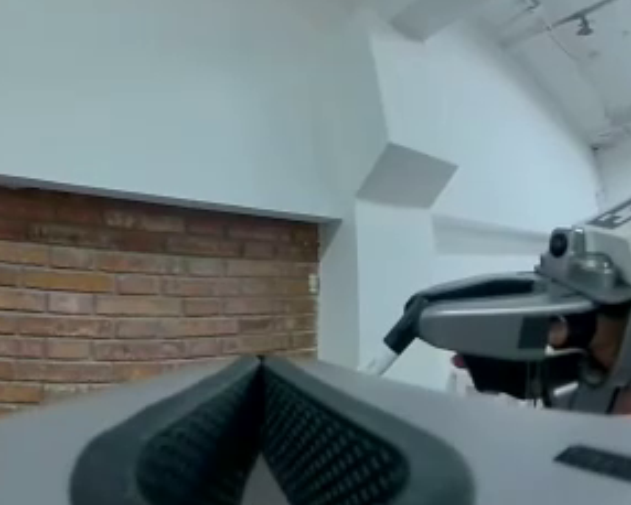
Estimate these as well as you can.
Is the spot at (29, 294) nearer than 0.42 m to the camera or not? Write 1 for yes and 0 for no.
0
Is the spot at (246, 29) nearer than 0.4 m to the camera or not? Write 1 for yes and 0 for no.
0
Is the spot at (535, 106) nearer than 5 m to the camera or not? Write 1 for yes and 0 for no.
1
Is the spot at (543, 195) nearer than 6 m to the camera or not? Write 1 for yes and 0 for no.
1
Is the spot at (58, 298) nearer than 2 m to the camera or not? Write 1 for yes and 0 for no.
1
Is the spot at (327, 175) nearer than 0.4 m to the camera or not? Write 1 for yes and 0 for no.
0
